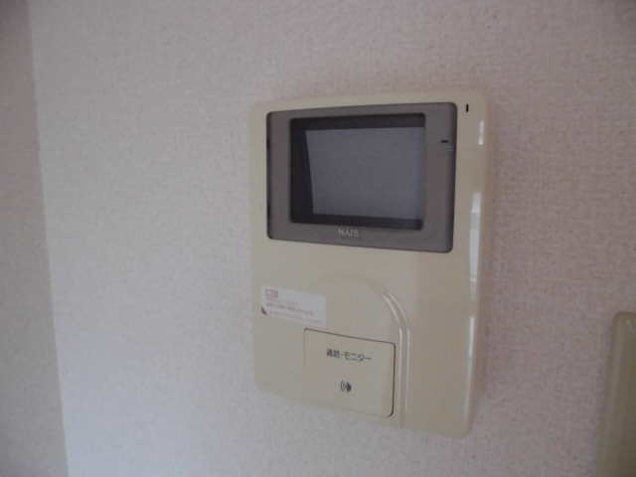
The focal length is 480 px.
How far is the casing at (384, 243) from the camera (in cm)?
33.7
